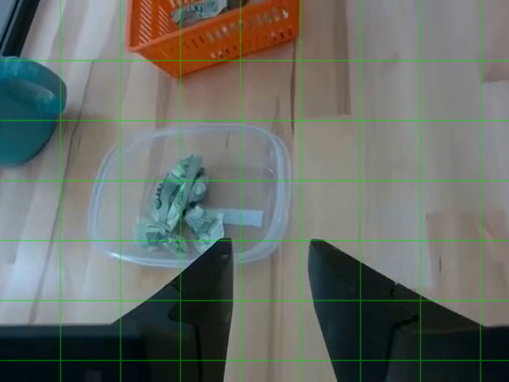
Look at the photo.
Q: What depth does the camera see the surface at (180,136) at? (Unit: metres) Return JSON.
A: {"answer_m": 0.307}
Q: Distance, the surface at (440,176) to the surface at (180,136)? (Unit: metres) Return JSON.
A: {"answer_m": 0.209}
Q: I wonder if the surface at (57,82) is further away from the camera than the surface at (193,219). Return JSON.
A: {"answer": true}
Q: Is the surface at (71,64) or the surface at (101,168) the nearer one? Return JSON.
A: {"answer": "surface at (101,168)"}
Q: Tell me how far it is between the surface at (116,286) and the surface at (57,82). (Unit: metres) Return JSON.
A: {"answer_m": 0.204}
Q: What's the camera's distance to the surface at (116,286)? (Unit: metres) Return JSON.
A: {"answer_m": 0.272}
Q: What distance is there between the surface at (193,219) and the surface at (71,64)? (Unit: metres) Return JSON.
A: {"answer_m": 0.274}
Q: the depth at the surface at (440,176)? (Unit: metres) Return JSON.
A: {"answer_m": 0.231}
